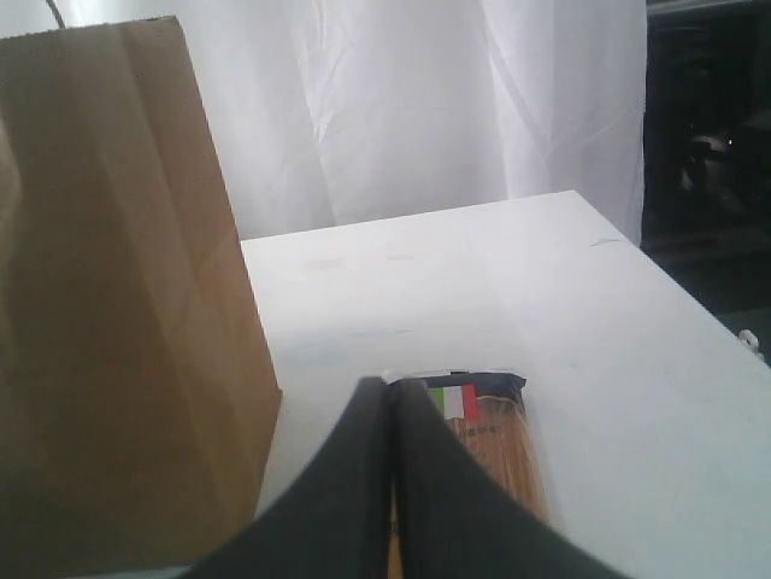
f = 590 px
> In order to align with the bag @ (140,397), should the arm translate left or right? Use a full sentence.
Relative to my fingers, the bag @ (140,397) is on my left.
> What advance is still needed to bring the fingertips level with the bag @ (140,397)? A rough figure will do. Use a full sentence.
The forward distance from the fingertips along the tool axis to the bag @ (140,397) is 13 cm.
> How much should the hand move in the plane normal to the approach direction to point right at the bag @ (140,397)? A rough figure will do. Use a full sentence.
To center the bag @ (140,397) on the tool axis, the gripper moves 11 cm left and 7 cm down.
